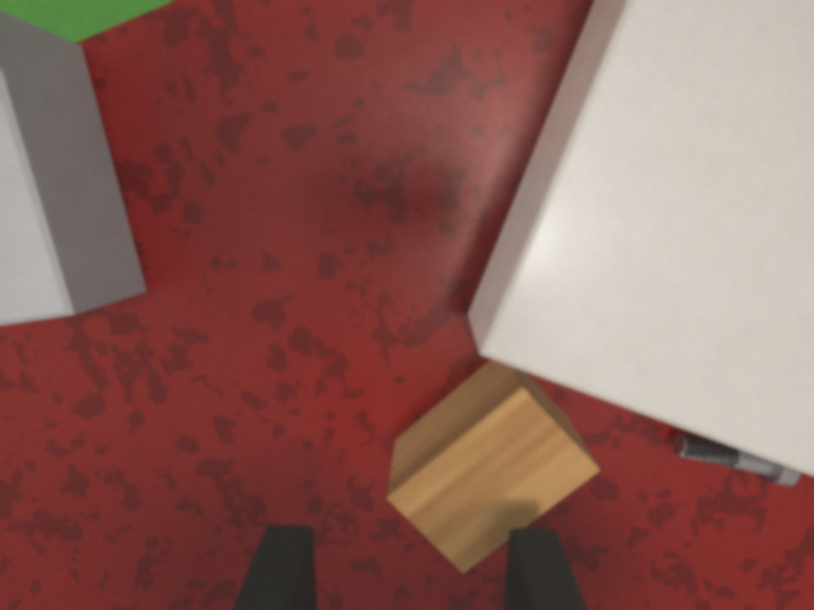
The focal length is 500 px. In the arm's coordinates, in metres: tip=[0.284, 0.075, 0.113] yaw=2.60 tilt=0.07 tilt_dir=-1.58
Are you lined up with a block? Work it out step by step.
Block: pixel (486, 463)
Going straight down, the gripper lands at: (416, 483)
Error right in the image ≈ 0.013 m
Error up in the image ≈ 0.019 m
Image right, in the arm's axes = (cos(yaw), sin(yaw)) = (cos(2.60), sin(2.60)) = (-0.857, 0.516)
Image up, in the arm's axes = (-sin(yaw), cos(yaw)) = (-0.516, -0.857)
Move = error right × image right + error up × image up = 0.013 × (-0.857, 0.516) + 0.019 × (-0.516, -0.857) = (-0.021, -0.010) m
Goal = tip + move = (0.284, 0.075) + (-0.021, -0.010) = (0.263, 0.065) m
Distance to move = √((-0.021)² + (-0.010)²) = 0.023 m
Lined up (within 0.02 m)? 0.023 ≥ 0.02, so no
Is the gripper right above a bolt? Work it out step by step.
Bolt: pixel (733, 459)
Going straight down, the gripper lands at: (416, 483)
Error right in the image ≈ 0.067 m
Error up in the image ≈ 0.012 m
Image right, in the arm's axes = (cos(yaw), sin(yaw)) = (cos(2.60), sin(2.60)) = (-0.857, 0.516)
Image up, in the arm's axes = (-sin(yaw), cos(yaw)) = (-0.516, -0.857)
Move = error right × image right + error up × image up = 0.067 × (-0.857, 0.516) + 0.012 × (-0.516, -0.857) = (-0.064, 0.024) m
Goal = tip + move = (0.284, 0.075) + (-0.064, 0.024) = (0.220, 0.099) m
Distance to move = √((-0.064)² + 0.024²) = 0.068 m
Lined up (within 0.02 m)? 0.068 ≥ 0.02, so no
